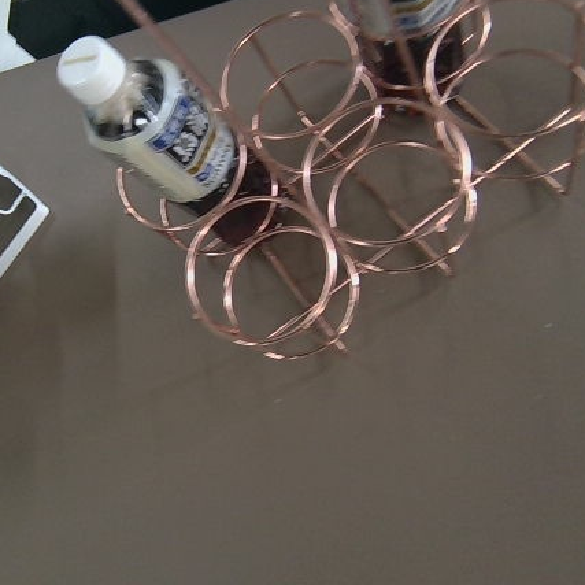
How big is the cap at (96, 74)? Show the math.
Actual span ≈ 3.2 cm
Endpoints: (68, 46), (115, 93)
Span in the image = √((115 − 68)² + (93 − 46)²) = 66 px
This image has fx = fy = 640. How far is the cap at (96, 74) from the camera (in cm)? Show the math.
Depth = focal length × actual span ÷ span in the image = 640 × 3.2 ÷ 66 = 31.0 cm
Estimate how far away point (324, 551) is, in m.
0.412
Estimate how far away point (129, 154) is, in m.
0.337
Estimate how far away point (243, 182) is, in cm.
39.6
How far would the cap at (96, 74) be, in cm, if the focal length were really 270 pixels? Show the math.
Depth = focal length × actual span ÷ span in the image = 270 × 3.2 ÷ 66 = 13.1 cm
